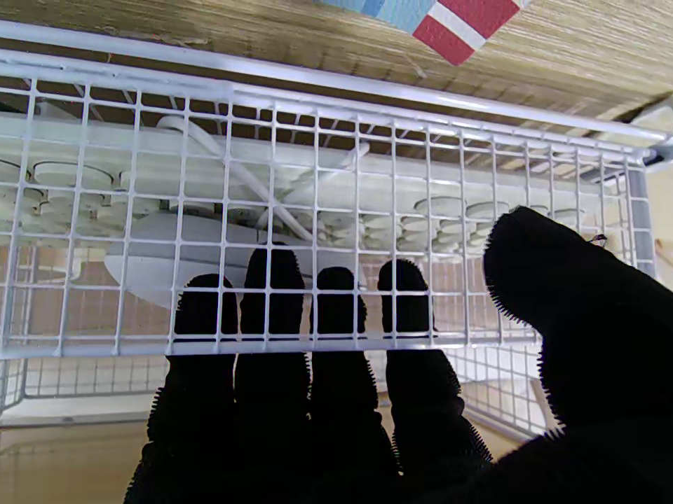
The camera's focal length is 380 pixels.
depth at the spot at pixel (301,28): 0.129 m
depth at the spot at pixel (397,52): 0.138 m
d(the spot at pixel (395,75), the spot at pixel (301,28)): 0.042 m
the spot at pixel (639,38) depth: 0.123 m
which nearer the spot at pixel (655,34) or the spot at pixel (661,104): the spot at pixel (655,34)
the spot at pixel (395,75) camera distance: 0.152 m
